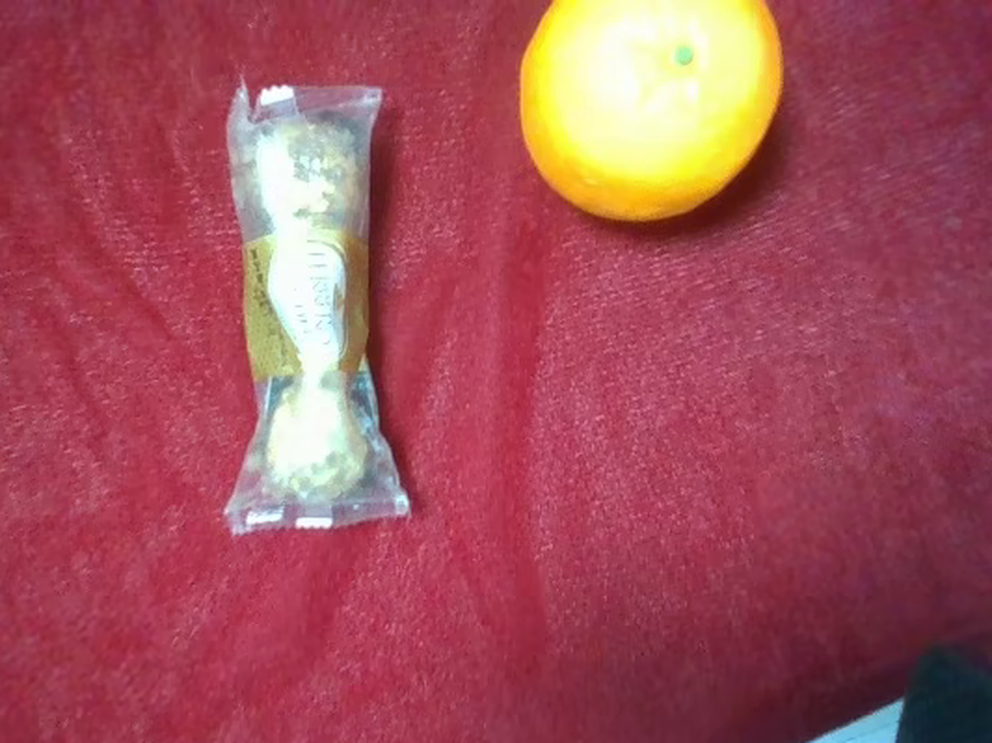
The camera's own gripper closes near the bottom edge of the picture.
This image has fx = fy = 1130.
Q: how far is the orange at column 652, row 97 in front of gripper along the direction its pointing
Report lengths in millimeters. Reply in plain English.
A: For the fingertips to be even with the orange at column 652, row 97, the arm must advance 224 mm.
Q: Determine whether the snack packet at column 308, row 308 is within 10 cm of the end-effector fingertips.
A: No
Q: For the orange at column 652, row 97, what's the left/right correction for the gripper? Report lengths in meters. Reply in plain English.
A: With respect to the gripper tips, the lateral displacement of the orange at column 652, row 97 is 0.065 m right.
